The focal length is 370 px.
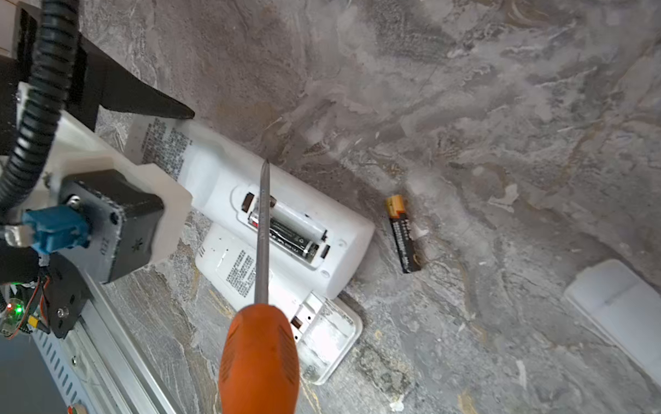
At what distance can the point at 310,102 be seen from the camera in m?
0.263

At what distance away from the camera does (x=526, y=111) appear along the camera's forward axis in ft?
0.719

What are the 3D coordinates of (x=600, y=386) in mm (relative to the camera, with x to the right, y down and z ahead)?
(120, 79, 196)

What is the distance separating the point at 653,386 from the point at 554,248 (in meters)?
0.065

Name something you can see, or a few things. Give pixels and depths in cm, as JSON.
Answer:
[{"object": "loose battery", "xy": [403, 233], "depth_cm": 22.7}, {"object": "screwdriver", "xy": [256, 405], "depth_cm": 7.7}]

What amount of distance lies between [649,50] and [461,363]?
0.519 feet

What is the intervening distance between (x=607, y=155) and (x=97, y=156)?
22.7 cm

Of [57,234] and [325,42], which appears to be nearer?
[57,234]

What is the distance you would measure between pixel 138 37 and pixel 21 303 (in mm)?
332

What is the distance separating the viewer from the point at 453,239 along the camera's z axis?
223 millimetres

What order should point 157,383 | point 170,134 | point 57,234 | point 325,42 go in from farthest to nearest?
1. point 157,383
2. point 325,42
3. point 170,134
4. point 57,234

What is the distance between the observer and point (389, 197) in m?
0.237

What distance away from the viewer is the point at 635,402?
7.54 inches

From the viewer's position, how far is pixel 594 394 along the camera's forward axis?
196 millimetres

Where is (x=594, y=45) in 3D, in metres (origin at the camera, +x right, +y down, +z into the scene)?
(0.118, -0.068, 0.213)

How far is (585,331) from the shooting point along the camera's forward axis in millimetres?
200

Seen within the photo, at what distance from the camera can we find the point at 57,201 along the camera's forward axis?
0.116 metres

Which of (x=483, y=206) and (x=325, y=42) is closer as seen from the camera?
(x=483, y=206)
